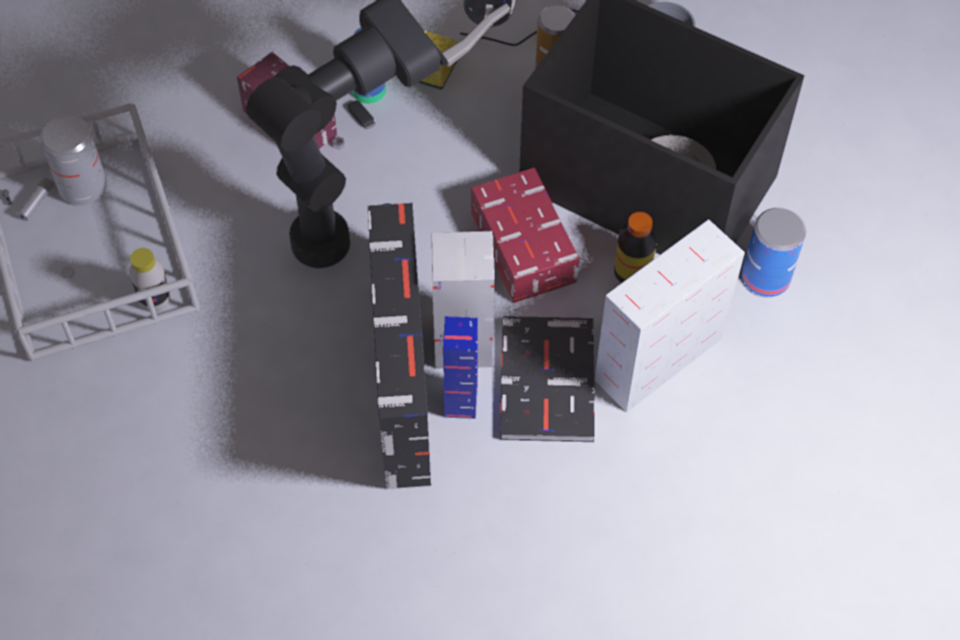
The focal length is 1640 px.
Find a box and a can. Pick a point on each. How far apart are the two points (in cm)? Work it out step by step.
Box: at (525, 235), depth ≈ 215.1 cm
Can: at (73, 160), depth ≈ 215.7 cm
Difference across the image ≈ 60.3 cm
Depth difference = 215.7 - 215.1 = 0.6 cm
Distance = √(difference across the image² + depth difference²) = √(60.3² + 0.6²) = 60.3 cm
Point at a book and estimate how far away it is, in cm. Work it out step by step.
Pixel: (547, 379)
Opposite edges: (501, 378), (593, 380)
Apparent size = √((593 - 501)² + (380 - 378)²) = 92 px
Actual size ≈ 11.7 cm
Distance from the camera = focal length × actual size / apparent size = 1640 × 11.7 / 92 = 208.6 cm
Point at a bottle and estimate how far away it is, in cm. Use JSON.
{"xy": [148, 277], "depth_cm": 209.5}
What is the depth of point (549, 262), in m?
2.130
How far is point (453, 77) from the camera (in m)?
2.365
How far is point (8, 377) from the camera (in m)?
2.109
